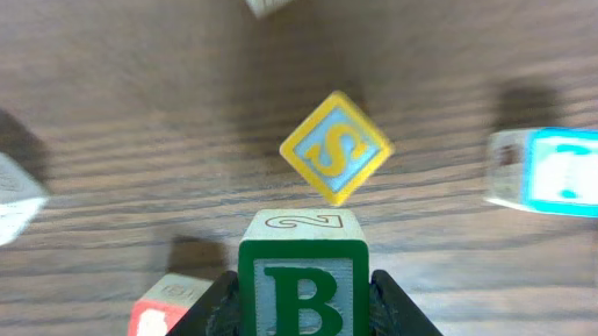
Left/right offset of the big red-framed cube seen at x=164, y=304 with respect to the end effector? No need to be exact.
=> left 5 cm
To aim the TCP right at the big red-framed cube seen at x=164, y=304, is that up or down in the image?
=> down
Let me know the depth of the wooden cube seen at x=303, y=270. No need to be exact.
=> 8 cm
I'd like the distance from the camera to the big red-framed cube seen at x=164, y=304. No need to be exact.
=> 14 cm
